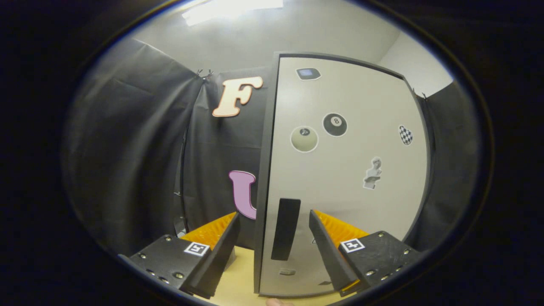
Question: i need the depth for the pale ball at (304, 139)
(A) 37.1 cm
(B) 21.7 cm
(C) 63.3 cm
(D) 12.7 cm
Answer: B

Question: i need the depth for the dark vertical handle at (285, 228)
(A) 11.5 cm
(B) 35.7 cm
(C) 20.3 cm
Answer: C

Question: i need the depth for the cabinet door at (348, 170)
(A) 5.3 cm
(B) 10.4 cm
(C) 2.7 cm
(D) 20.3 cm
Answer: D

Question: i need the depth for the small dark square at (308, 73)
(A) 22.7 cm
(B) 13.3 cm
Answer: A

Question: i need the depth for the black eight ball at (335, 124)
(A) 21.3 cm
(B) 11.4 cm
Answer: A

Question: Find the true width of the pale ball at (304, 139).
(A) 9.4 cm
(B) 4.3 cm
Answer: B

